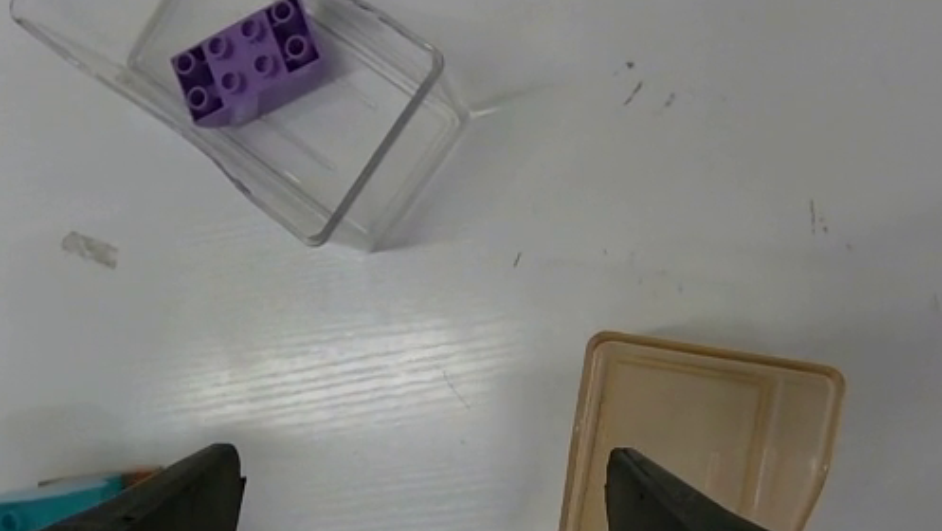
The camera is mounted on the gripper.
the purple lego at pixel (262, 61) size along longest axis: 61 millimeters
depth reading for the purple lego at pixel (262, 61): 308 millimeters
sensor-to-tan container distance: 296 millimeters
